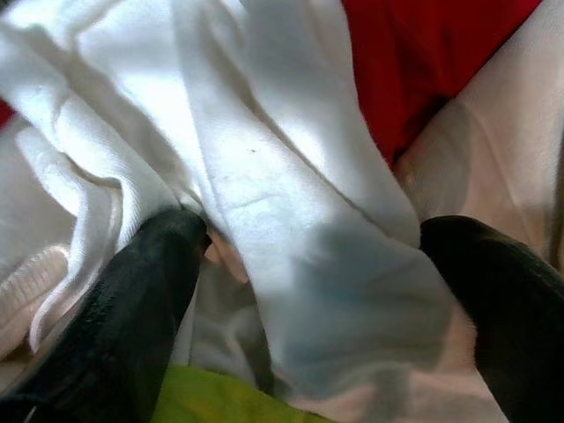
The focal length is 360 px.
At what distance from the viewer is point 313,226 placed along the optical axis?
7.7 centimetres

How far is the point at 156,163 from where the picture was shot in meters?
0.089

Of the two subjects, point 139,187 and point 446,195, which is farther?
point 446,195

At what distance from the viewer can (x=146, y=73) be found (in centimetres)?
8.4

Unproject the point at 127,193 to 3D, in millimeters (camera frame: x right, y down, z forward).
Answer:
(-36, -3, 83)

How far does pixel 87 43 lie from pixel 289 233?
0.067 meters

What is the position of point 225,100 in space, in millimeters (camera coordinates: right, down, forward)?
(-12, -23, 78)

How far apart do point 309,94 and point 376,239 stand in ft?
0.112

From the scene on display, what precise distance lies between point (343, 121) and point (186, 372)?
0.219 feet

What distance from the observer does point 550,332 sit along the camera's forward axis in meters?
0.061

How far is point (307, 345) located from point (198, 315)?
0.029 meters

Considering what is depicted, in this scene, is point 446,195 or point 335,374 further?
point 446,195

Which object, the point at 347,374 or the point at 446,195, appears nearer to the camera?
the point at 347,374

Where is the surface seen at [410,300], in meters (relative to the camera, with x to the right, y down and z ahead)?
(0.029, 0.021, 0.080)

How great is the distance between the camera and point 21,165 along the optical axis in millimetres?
88

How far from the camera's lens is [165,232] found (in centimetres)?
7.9

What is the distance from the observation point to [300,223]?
0.078m

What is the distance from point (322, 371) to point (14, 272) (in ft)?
0.267

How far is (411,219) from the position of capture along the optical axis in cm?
8.3

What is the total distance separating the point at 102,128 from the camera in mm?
84
